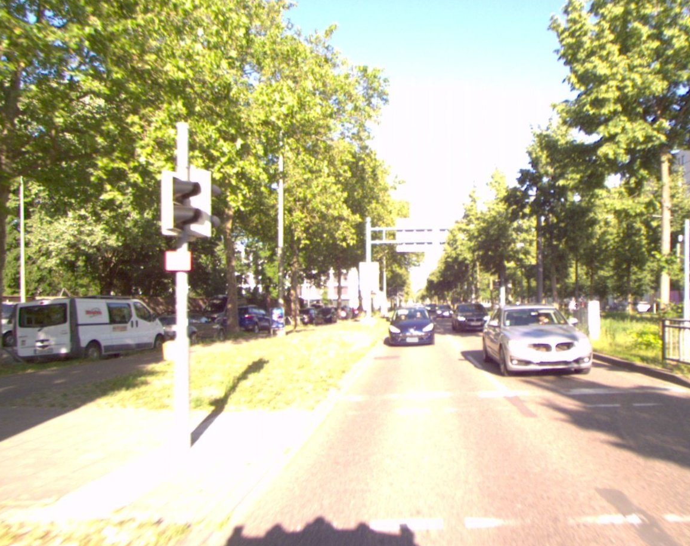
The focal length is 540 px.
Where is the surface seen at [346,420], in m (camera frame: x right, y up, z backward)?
(0.10, -2.18, -7.95)

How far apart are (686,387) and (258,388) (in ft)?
24.7

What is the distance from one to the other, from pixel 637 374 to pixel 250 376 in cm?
817

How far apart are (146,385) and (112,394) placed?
2.78 feet

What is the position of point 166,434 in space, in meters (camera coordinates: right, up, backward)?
(-2.22, -2.11, -7.30)

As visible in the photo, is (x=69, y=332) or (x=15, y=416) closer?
(x=15, y=416)

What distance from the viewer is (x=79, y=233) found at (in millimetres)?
33013

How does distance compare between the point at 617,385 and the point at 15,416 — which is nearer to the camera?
the point at 15,416

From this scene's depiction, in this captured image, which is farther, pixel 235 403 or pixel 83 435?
pixel 235 403

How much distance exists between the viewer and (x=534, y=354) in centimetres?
1123

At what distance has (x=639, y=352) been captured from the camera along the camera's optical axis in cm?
1189

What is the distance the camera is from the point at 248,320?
29.3 metres

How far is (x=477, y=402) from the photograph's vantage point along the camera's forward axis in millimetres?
8612

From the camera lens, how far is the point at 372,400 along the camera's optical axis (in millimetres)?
9530

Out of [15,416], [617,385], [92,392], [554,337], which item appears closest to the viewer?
[15,416]

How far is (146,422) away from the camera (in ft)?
26.8

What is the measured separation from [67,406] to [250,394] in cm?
281

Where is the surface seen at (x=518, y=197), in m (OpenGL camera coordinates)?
(8.16, 3.47, -24.21)

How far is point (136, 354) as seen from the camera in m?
18.0

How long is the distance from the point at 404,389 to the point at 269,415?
3009 mm

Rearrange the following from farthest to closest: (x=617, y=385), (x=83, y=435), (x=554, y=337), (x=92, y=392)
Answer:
1. (x=554, y=337)
2. (x=92, y=392)
3. (x=617, y=385)
4. (x=83, y=435)

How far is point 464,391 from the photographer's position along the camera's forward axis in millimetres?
9800

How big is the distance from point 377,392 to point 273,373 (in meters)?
2.96
